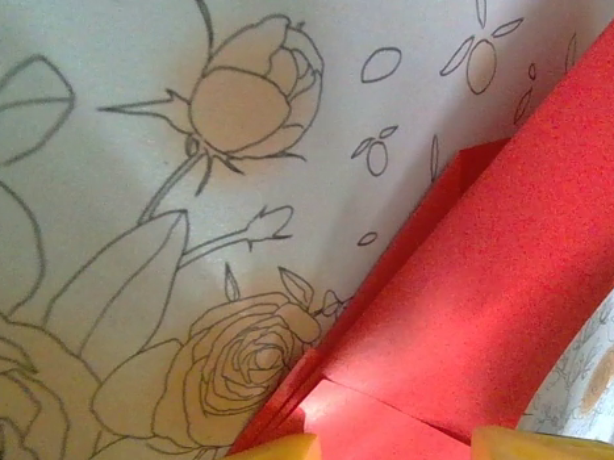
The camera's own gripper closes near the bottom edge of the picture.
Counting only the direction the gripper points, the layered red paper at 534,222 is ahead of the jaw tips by 33 millimetres.
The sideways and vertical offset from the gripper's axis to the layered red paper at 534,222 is 30 millimetres to the right and 32 millimetres up.
